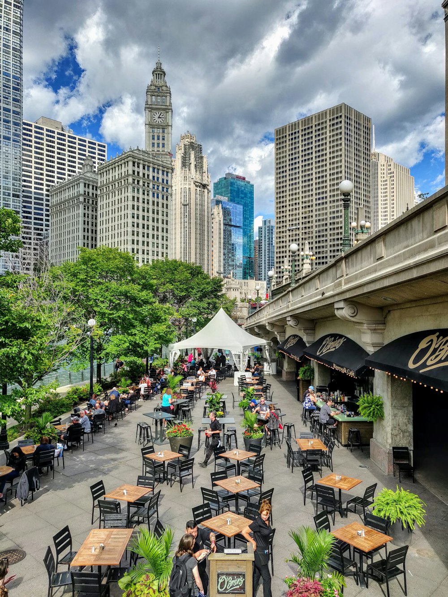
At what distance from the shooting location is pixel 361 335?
1202 centimetres

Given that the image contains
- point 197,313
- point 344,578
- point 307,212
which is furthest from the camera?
point 197,313

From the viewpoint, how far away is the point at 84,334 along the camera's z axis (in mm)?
23125

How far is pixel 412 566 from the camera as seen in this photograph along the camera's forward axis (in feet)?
22.5

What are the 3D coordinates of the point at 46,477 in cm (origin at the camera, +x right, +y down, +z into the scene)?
(-524, 529, 1141)

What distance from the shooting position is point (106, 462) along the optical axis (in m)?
12.5

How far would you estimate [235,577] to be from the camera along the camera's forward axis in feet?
17.9

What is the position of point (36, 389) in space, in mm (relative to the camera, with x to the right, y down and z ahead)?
(-4813, 2329, 9906)

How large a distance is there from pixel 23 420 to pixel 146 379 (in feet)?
27.2

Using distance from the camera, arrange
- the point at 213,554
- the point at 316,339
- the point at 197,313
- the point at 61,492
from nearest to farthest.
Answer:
the point at 213,554 → the point at 61,492 → the point at 316,339 → the point at 197,313

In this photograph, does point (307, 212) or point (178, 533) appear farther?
point (307, 212)

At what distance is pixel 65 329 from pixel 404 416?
1648cm

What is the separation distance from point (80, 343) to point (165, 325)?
9.49 m

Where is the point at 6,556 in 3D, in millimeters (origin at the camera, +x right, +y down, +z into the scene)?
(-4132, 4893, 7348)

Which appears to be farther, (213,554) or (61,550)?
(61,550)

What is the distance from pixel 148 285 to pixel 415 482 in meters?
27.6

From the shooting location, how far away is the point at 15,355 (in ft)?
27.4

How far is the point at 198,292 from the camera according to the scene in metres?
50.1

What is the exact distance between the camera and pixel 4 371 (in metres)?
8.73

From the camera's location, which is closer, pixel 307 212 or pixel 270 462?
pixel 270 462

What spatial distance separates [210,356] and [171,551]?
3811 centimetres

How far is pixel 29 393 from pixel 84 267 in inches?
861

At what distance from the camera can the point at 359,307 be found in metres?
11.1
